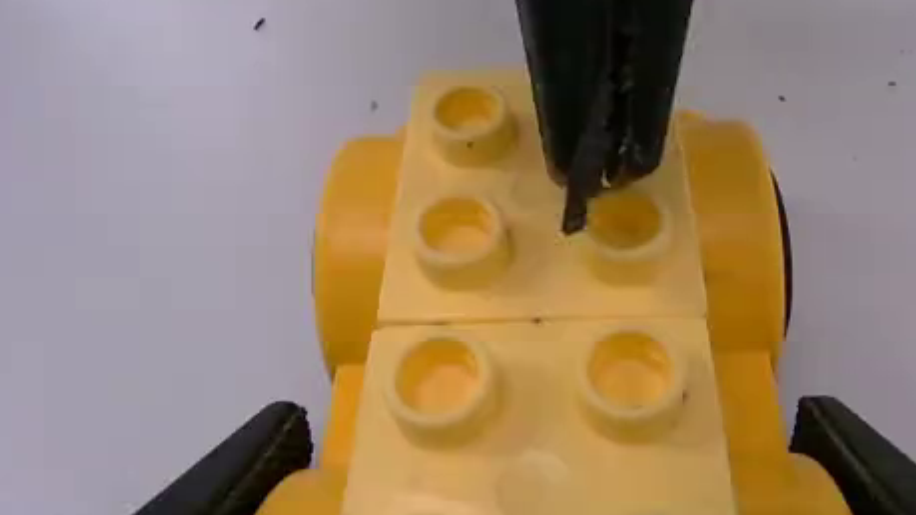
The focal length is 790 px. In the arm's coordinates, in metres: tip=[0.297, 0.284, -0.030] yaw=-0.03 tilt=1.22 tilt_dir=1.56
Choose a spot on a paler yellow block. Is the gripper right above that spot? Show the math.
Paler yellow block: at (539, 480)
Where the gripper would land: (562, 446)
Gap right in the image ≈ -0.002 m
Gap up in the image ≈ -0.015 m
Image right, in the arm's axes = (cos(yaw), sin(yaw)) = (cos(-0.03), sin(-0.03)) = (1.000, -0.030)
Image up, in the arm's axes = (-sin(yaw), cos(yaw)) = (0.030, 1.000)
Move = gap right · image right + gap up · image up = -0.002 · (1.000, -0.030) + (-0.015) · (0.030, 1.000) = (-0.002, -0.015) m
Goal = tip + move = (0.297, 0.284) + (-0.002, -0.015) = (0.295, 0.269) m
Distance to move = √((-0.002)² + (-0.015)²) = 0.015 m
Lined up (within 0.02 m)? 0.015 < 0.02, so yes
